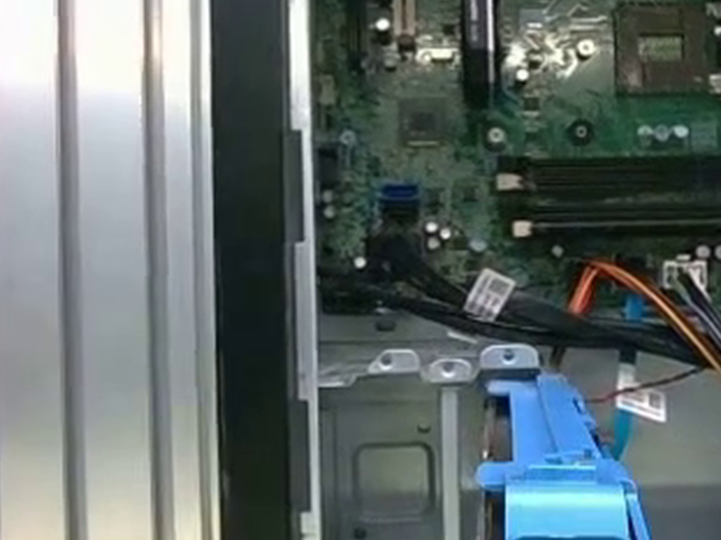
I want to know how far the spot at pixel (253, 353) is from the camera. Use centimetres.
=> 26 centimetres
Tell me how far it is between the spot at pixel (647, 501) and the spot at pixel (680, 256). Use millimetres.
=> 120 millimetres
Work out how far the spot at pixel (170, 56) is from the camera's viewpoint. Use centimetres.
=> 45 centimetres
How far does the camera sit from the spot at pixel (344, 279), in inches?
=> 15 inches
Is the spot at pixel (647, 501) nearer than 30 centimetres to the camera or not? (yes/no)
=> No
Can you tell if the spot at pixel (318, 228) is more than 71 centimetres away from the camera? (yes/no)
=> No
